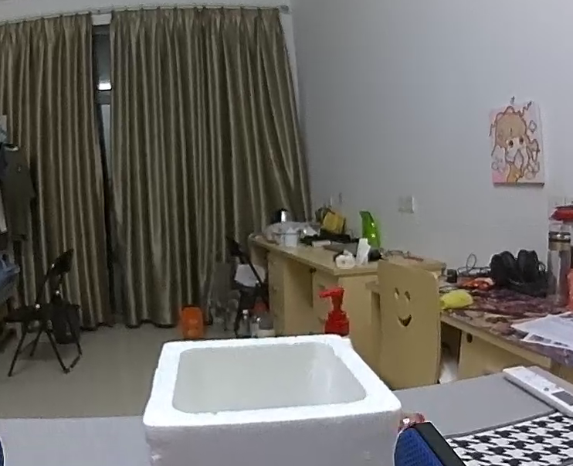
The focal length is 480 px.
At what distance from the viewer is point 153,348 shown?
322.0 centimetres

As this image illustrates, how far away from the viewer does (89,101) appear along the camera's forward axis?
361.4 cm

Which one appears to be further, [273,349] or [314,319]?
[314,319]

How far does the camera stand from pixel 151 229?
148.94 inches

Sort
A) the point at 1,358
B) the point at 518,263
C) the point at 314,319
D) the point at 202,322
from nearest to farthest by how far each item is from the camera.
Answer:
the point at 518,263 → the point at 314,319 → the point at 1,358 → the point at 202,322

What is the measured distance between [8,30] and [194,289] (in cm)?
284.1

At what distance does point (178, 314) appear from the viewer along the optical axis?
387.5 cm

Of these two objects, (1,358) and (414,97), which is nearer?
(414,97)

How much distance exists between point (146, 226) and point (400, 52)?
2.428m

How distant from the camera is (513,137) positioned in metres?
1.675

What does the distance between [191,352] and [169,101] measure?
368.8 centimetres

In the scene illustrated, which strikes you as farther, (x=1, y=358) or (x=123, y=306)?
(x=123, y=306)

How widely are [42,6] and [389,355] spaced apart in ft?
12.953

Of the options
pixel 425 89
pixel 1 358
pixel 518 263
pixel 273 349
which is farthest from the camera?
pixel 1 358

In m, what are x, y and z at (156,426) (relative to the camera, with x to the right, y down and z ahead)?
(-0.079, 0.121, 0.272)

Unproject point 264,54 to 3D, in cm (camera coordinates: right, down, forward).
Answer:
(-14.5, -157.6, 400.4)

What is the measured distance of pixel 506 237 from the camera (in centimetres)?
176.5

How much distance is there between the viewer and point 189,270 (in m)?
3.911

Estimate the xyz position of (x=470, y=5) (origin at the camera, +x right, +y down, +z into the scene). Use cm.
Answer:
(83.3, -98.8, 179.8)

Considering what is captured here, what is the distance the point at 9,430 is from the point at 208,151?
11.544 ft

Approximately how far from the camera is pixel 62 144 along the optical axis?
356.6 cm

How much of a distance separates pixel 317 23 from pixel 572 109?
2.580 metres

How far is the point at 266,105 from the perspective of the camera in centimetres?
402.3
